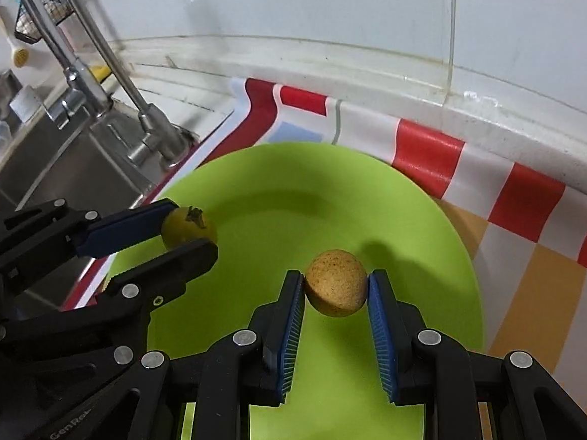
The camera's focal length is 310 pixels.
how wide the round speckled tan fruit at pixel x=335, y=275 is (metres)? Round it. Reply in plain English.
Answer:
The round speckled tan fruit at pixel x=335, y=275 is approximately 0.02 m in width.
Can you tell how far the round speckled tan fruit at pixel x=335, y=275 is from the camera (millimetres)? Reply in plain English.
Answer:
The range from the camera to the round speckled tan fruit at pixel x=335, y=275 is 110 mm.
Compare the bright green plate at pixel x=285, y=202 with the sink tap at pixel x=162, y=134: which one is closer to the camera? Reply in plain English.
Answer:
Weighing the bright green plate at pixel x=285, y=202 against the sink tap at pixel x=162, y=134 for camera distance, the nearer is the bright green plate.
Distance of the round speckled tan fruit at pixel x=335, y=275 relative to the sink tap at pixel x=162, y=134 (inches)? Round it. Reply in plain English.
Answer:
The straight-line distance between the sink tap at pixel x=162, y=134 and the round speckled tan fruit at pixel x=335, y=275 is 8 in.
